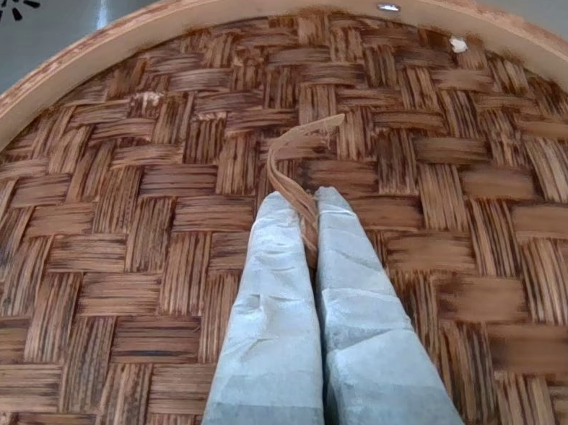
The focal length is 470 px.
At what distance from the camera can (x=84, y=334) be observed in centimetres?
15.2

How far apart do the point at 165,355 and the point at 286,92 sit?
11.6cm

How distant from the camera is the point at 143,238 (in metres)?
0.169

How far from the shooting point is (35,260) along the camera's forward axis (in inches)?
6.33

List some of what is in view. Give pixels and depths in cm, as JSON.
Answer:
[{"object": "thin bamboo loop strip", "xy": [296, 158], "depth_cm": 18.3}, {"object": "lid", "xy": [103, 254], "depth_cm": 16.5}]

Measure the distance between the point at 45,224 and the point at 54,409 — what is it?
0.214 feet

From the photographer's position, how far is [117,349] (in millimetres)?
151

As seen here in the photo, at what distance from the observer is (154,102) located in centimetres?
19.7

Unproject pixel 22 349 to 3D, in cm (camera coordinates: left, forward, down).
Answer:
(8.6, 14.8, 4.5)

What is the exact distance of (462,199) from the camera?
0.557 ft

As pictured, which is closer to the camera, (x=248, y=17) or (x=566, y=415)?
(x=566, y=415)

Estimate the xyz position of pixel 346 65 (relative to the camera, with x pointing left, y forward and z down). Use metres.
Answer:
(-0.027, 0.203, -0.064)

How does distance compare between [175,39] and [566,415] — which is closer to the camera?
[566,415]

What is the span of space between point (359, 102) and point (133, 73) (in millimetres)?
100

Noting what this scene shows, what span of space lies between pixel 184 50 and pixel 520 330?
17.6 centimetres

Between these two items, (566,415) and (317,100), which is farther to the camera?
(317,100)

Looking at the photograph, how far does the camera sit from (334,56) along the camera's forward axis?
0.206m

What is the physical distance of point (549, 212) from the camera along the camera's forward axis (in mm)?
166
